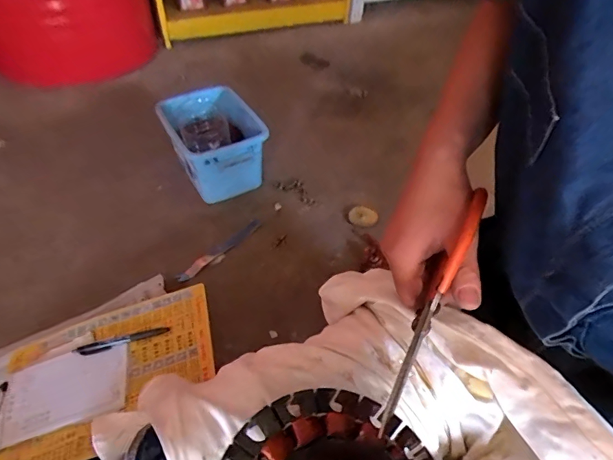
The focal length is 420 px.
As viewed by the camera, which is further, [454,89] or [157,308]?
[157,308]

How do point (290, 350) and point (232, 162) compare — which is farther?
point (232, 162)

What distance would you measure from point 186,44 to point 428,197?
1.421m

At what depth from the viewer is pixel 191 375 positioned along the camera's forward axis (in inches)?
21.95

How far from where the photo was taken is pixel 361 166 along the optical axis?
1.051 metres

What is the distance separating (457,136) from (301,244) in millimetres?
580

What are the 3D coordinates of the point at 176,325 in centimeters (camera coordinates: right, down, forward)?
(-19.1, 14.0, 61.2)

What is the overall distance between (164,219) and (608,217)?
2.784 ft

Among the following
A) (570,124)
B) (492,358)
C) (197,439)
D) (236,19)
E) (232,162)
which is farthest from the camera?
(236,19)

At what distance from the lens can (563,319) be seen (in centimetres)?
22.9

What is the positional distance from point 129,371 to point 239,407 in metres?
0.349

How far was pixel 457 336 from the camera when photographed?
0.342m

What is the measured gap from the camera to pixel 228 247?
87.5 centimetres

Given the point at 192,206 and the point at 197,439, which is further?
the point at 192,206

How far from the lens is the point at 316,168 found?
1019mm

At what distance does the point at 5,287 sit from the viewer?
762mm

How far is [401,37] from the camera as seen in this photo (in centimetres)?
166.7

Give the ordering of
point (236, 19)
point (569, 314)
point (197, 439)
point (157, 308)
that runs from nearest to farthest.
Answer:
point (569, 314), point (197, 439), point (157, 308), point (236, 19)

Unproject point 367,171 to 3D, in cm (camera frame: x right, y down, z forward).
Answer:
(15.2, -14.8, 105.0)

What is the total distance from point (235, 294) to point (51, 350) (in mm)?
310

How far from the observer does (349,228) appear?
929 millimetres

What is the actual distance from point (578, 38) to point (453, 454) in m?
0.310

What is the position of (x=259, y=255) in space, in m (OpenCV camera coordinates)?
(-0.099, 0.052, 0.868)
